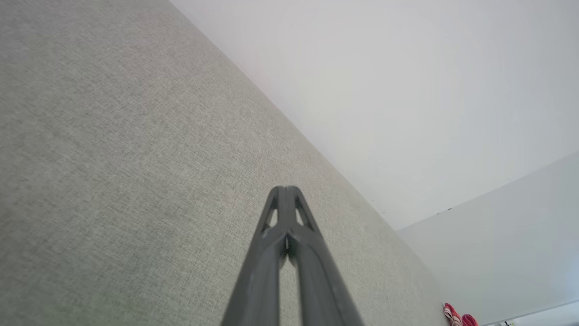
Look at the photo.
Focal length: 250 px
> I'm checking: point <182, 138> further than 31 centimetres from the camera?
no
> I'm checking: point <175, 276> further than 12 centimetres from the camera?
yes
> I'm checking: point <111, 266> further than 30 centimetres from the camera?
no
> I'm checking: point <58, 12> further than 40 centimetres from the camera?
no
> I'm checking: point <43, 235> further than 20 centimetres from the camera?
no
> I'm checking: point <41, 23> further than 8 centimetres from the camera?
yes
